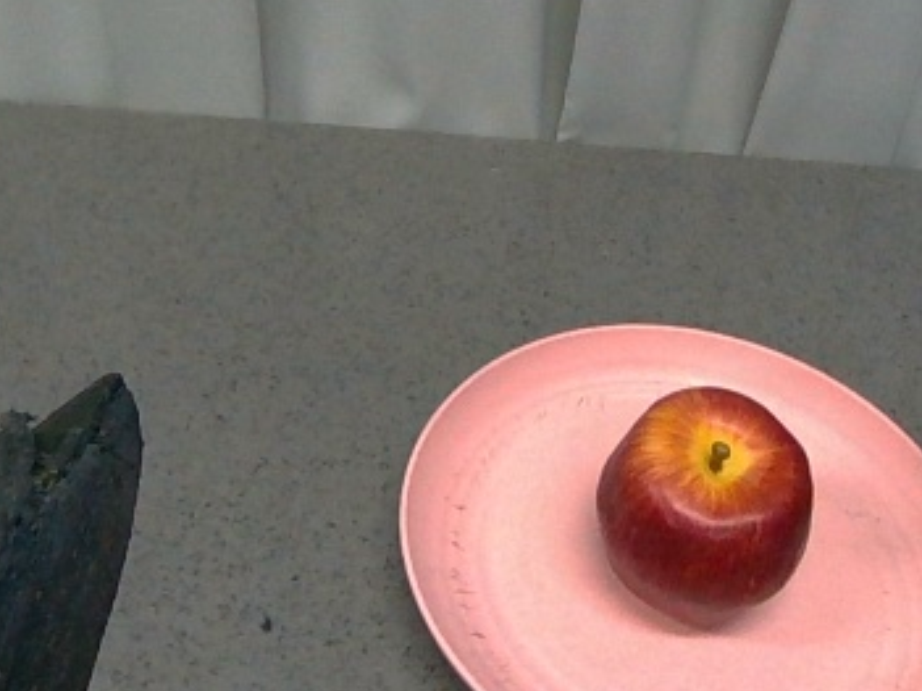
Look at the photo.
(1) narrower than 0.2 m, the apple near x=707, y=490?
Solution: yes
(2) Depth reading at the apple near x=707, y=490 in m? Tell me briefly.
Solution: The apple near x=707, y=490 lies at roughly 0.370 m from the camera.
